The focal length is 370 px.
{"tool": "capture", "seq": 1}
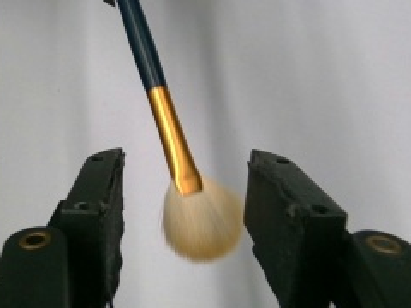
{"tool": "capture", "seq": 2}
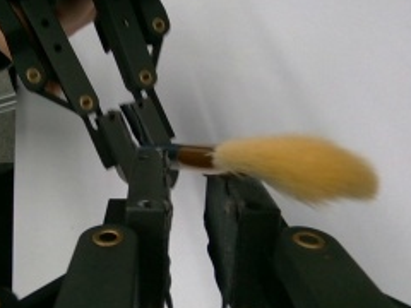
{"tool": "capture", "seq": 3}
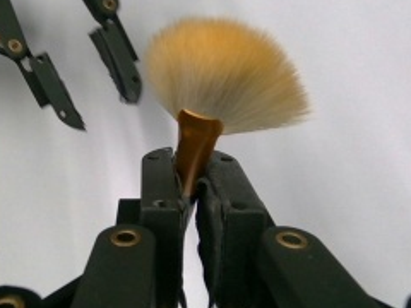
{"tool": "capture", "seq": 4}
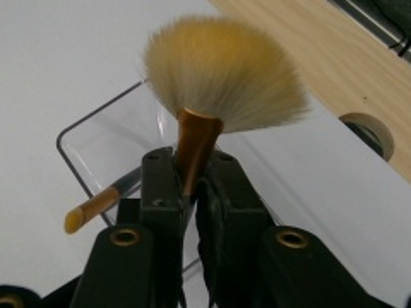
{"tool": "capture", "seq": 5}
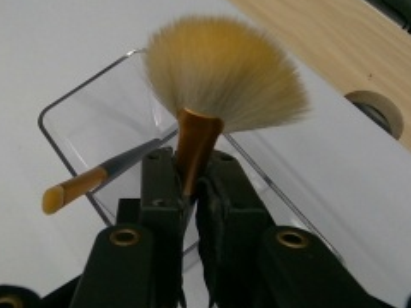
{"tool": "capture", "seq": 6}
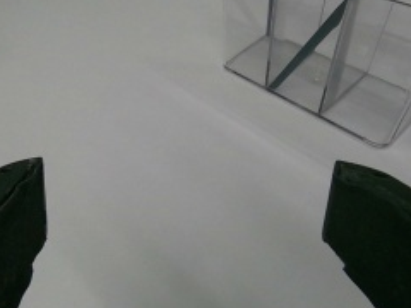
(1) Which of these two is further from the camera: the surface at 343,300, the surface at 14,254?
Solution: The surface at 343,300.
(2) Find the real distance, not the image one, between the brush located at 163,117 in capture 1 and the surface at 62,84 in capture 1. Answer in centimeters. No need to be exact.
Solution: Approx. 14 centimetres.
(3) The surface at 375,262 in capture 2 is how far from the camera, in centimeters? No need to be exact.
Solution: Approx. 23 centimetres.
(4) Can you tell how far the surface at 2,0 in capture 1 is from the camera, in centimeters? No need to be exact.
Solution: Approx. 24 centimetres.
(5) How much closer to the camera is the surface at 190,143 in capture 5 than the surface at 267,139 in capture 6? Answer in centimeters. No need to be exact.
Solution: 15 centimetres.
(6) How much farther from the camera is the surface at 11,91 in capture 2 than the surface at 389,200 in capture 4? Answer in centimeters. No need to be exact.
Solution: 97 centimetres.
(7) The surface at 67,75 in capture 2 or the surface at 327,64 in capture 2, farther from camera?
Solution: The surface at 327,64 in capture 2.
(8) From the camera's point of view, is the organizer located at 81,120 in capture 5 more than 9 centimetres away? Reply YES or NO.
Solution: YES.
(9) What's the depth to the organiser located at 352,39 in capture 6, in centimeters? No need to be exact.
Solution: Approx. 20 centimetres.
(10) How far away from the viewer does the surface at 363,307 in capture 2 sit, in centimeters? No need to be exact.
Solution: Approx. 6 centimetres.
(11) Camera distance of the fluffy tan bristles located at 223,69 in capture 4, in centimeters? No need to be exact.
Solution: Approx. 8 centimetres.
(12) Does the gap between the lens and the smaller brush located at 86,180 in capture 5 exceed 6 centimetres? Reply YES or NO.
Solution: YES.
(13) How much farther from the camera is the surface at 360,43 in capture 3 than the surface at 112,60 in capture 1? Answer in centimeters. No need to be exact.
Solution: 7 centimetres.
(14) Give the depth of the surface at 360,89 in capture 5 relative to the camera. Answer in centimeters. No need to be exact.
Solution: Approx. 31 centimetres.
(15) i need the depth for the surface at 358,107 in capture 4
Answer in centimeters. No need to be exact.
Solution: Approx. 33 centimetres.
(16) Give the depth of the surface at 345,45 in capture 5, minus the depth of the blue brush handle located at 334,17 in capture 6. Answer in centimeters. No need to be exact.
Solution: 12 centimetres.
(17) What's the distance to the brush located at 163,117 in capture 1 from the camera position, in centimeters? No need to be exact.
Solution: Approx. 12 centimetres.
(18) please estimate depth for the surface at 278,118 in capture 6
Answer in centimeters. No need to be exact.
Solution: Approx. 25 centimetres.
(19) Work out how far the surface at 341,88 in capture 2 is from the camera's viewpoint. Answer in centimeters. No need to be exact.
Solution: Approx. 30 centimetres.
